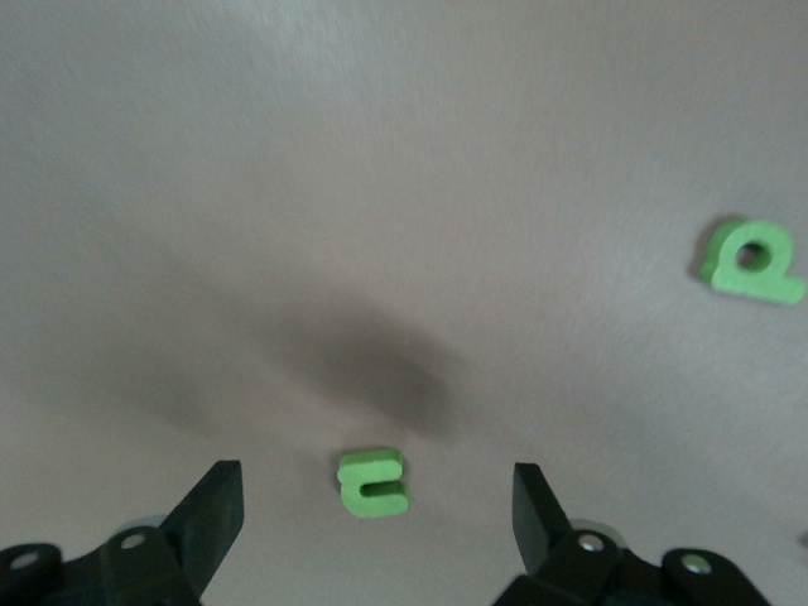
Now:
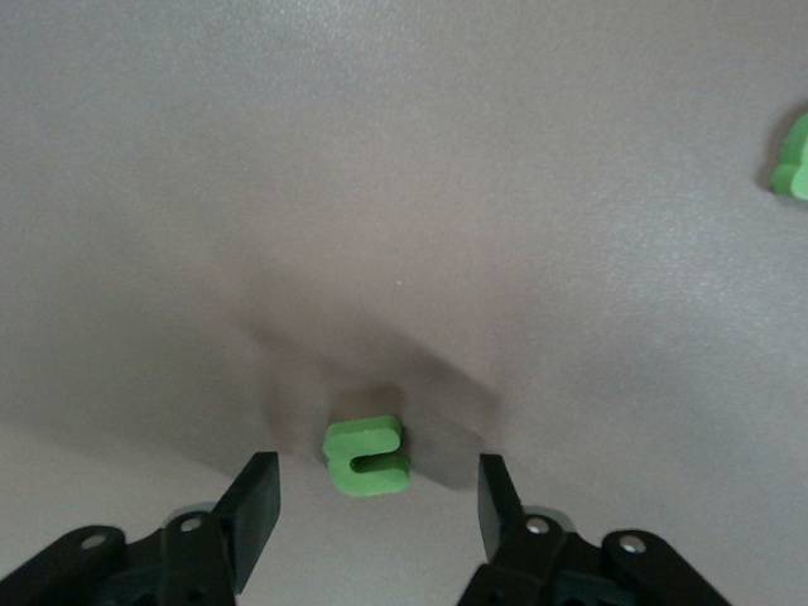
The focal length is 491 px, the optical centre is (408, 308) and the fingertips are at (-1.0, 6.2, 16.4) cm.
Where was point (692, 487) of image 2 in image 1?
[643, 517]
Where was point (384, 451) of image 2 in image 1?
[388, 479]
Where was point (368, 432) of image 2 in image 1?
[375, 462]
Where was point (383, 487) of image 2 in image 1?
[386, 509]
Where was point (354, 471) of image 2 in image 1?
[362, 495]
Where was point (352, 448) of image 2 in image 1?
[362, 476]
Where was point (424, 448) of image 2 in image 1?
[422, 477]
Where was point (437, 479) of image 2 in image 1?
[431, 504]
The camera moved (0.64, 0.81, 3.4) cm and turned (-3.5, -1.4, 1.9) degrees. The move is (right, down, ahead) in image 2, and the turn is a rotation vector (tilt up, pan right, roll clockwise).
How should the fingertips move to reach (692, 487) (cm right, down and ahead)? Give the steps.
In image 1: (643, 517)
Lens distortion: small
Without the rotation = (643, 517) rotated by (3.5, 1.4, -1.9) degrees = (658, 477)
Parallax in x = 658 - 692 = -34 px
Pixels from centre = 658 - 408 = 250 px
Depth = (focal length * move right - pixels from centre * move ahead) / parallax = (491 * 0.64 - 250 * 3.4) / (-34) = (314.24 - 850) / (-34) = -535.76 / (-34) = 15.8 cm
Right of the camera ~ 9.3 cm
Down from the camera ~ 5.8 cm
From the fingertips = (right, down, depth) - fingertips = (9.3, 5.8, 15.8) - (-1.0, 6.2, 16.4) = (10.3, -0.4, -0.6) cm
Between the fingers? no
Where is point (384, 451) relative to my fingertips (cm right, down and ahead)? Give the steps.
In image 1: (388, 479)
Lens distortion: small
Without the rotation = (388, 479) rotated by (3.5, 1.4, -1.9) degrees = (405, 446)
Parallax in x = 405 - 384 = 21 px
Pixels from centre = 405 - 408 = -3 px
Depth = (focal length * move right - pixels from centre * move ahead) / parallax = (491 * 0.64 - (-3) * 3.4) / 21 = (314.24 - (-10.2)) / 21 = 324.44 / 21 = 15.4 cm
Right of the camera = (x - centre x) * depth / focal length = (384 - 408) * 15.4 / 491 = -0.8 cm
Down from the camera = (y - centre y) * depth / focal length = (451 - 308) * 15.4 / 491 = 4.5 cm
From the fingertips = (right, down, depth) - fingertips = (-0.8, 4.5, 15.4) - (-1.0, 6.2, 16.4) = (0.2, -1.7, -1.0) cm
Between the fingers? no
